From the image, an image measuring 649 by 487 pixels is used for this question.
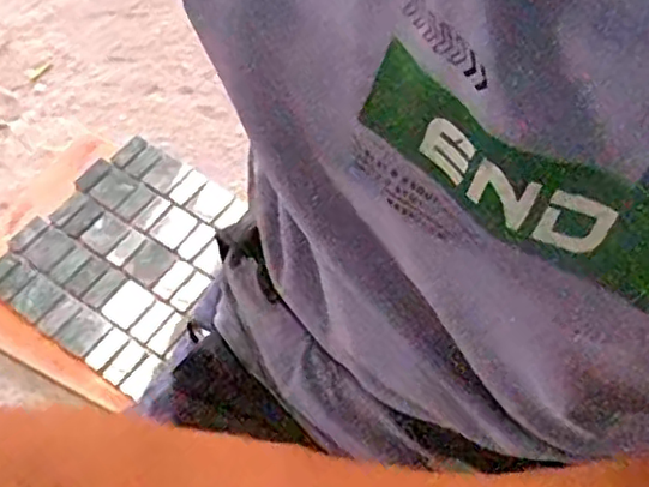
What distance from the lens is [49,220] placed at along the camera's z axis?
997 mm

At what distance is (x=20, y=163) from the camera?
106.2cm

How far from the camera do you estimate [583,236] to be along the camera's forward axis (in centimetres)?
21.8

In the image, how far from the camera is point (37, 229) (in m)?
0.993

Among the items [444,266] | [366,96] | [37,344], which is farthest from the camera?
[37,344]

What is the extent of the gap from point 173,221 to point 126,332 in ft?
0.555

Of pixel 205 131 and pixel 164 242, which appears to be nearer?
pixel 164 242

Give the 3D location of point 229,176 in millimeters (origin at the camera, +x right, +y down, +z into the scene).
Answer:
(-132, -93, 1043)

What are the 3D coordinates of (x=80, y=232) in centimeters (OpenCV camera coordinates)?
(-31.9, -1.5, 98.8)

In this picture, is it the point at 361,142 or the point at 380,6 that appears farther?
the point at 361,142

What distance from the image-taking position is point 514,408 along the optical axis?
296mm

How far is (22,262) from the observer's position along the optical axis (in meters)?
0.962

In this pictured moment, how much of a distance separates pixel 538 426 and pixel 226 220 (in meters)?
0.756

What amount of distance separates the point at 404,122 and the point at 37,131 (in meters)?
0.976

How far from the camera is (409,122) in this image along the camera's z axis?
0.227 metres

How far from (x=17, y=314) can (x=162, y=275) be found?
0.584ft

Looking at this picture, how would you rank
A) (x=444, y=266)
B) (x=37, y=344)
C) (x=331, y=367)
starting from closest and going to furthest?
(x=444, y=266)
(x=331, y=367)
(x=37, y=344)

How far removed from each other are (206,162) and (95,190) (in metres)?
0.154

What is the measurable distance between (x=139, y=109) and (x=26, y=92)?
6.78 inches

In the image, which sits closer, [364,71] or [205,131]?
[364,71]

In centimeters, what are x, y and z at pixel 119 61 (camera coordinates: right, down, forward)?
(-32.0, -28.5, 117.6)

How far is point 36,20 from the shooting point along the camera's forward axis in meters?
1.229

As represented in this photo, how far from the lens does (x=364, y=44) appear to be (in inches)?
8.89
